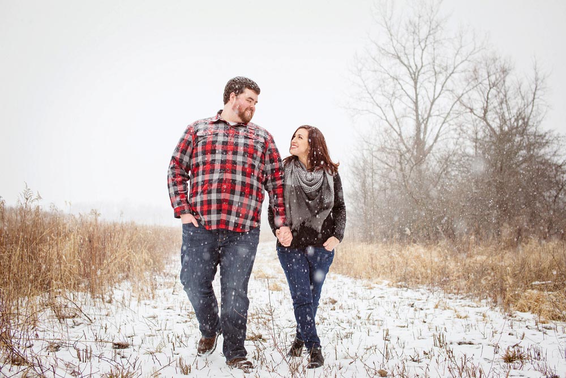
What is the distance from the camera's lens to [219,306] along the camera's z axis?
4504 mm

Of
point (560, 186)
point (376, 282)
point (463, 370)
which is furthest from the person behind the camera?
point (560, 186)

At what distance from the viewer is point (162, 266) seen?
747cm

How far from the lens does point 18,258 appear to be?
344 cm

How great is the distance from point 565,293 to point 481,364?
3127 millimetres

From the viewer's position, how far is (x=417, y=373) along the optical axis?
2.28 meters

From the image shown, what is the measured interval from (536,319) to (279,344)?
317cm

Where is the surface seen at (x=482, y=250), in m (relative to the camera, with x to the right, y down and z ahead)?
(5.57, 1.71, 8.61)

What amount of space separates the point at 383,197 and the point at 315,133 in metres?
15.5

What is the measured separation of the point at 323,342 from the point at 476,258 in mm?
6225

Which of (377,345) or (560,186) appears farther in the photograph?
(560,186)

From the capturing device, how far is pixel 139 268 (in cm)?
563

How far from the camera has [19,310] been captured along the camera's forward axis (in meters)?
3.17

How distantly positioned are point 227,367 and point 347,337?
1.42m

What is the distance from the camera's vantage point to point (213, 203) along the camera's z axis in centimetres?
235

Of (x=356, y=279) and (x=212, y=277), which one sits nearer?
(x=212, y=277)

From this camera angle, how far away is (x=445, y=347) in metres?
2.79

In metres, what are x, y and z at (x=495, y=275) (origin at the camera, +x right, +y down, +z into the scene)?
(3.87, 1.58, 5.62)

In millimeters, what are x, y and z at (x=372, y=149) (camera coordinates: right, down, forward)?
(4578, -2035, 15836)

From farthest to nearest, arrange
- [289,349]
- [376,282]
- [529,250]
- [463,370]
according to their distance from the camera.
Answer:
[529,250] > [376,282] > [289,349] > [463,370]

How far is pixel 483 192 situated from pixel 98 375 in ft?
38.7

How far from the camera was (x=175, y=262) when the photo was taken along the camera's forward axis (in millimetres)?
9195

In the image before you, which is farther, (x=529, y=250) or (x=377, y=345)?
(x=529, y=250)
